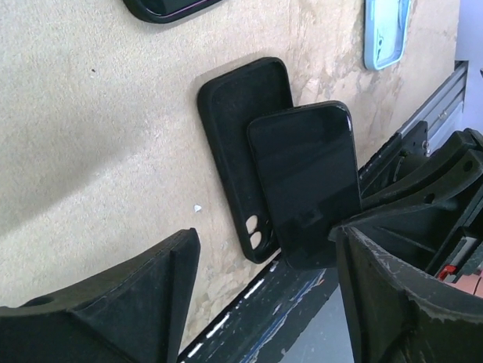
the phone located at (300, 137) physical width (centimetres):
6.9
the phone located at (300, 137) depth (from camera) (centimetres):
22.8
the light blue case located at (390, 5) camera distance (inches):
13.6
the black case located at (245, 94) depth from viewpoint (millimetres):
225
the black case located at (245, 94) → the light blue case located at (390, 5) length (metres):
0.217
